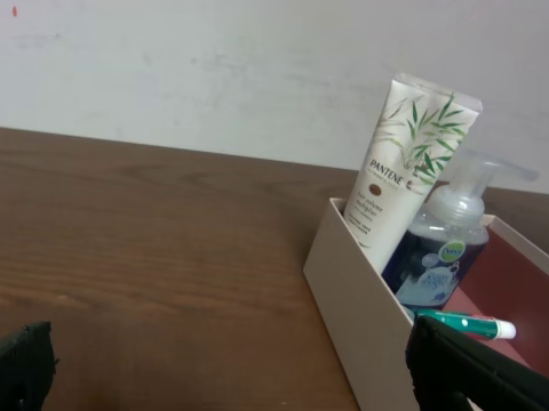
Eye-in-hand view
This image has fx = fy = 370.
**Question:** Is the tube @ (x=428, y=118) less than 420 millimeters from where the fingers end? (yes/no)
**Answer:** Yes.

**Question:** Is the bottle @ (x=443, y=243) less than 200 millimeters from where the fingers end? (yes/no)
**Answer:** No.

**Question:** Is the small box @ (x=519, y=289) less than 200 millimeters from where the fingers end? (yes/no)
**Answer:** No.

